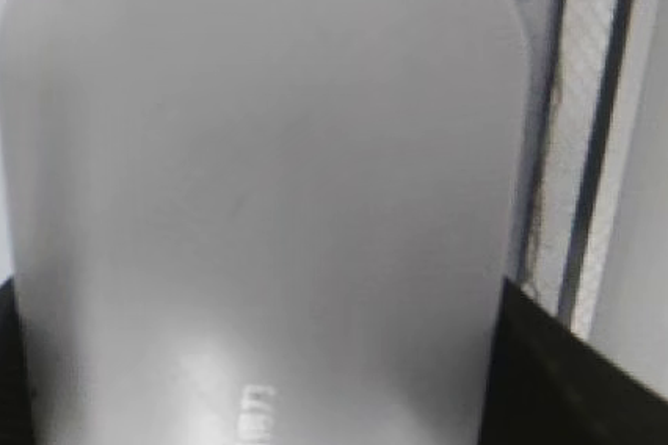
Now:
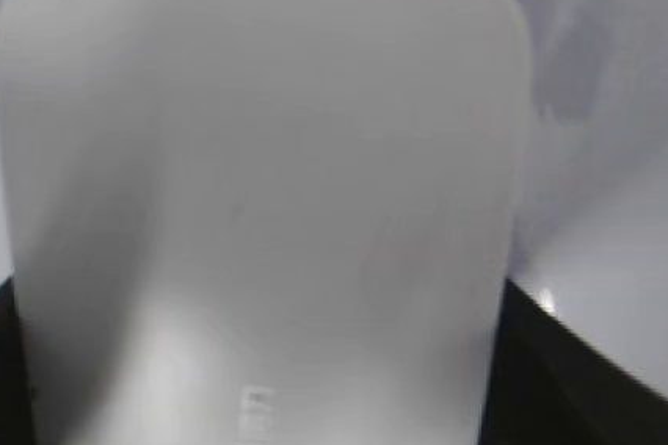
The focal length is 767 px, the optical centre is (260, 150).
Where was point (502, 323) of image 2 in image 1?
on the gripper
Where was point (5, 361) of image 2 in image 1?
on the gripper
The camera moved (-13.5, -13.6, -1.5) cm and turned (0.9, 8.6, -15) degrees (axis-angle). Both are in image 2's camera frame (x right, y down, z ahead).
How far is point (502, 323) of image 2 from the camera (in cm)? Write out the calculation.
Match in image 1: it moves with the camera, so can't triangulate
Estimated depth ≈ 9.8 cm
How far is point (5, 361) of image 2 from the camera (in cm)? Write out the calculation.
Match in image 1: it moves with the camera, so can't triangulate
Estimated depth ≈ 9.1 cm
